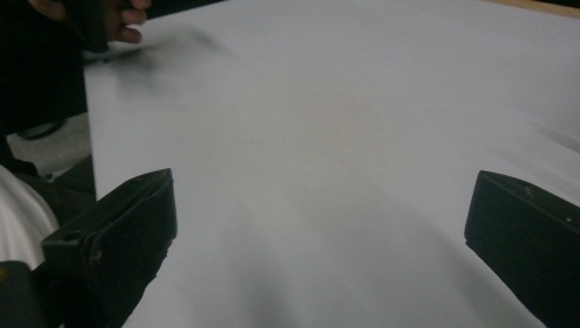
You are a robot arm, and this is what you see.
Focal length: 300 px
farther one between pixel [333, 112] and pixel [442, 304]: Pixel [333, 112].
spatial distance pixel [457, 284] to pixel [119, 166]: 9.3 inches.
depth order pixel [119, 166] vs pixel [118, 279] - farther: Pixel [119, 166].
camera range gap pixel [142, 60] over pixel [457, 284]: 9.3 inches.
